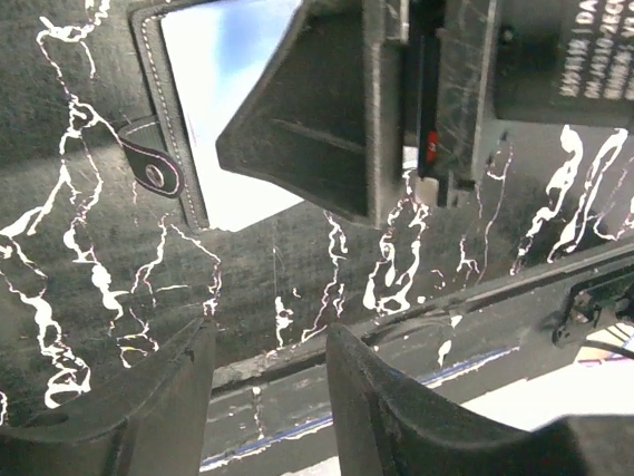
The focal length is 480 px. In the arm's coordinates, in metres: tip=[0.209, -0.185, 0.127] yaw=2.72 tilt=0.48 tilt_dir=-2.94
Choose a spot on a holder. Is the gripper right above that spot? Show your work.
Holder: pixel (214, 68)
Where the gripper would land: (182, 189)
Gap right in the picture ≈ 0.020 m
Gap up in the picture ≈ 0.054 m
Picture right, in the arm's axes = (cos(yaw), sin(yaw)) = (cos(2.72), sin(2.72)) = (-0.912, 0.409)
Picture up, in the arm's axes = (-sin(yaw), cos(yaw)) = (-0.409, -0.912)
Move = gap right × picture right + gap up × picture up = 0.020 × (-0.912, 0.409) + 0.054 × (-0.409, -0.912) = (-0.040, -0.041) m
Goal = tip + move = (0.209, -0.185) + (-0.040, -0.041) = (0.169, -0.226) m
Distance to move = √((-0.040)² + (-0.041)²) = 0.057 m
Lined up (within 0.02 m)? 0.057 ≥ 0.02, so no
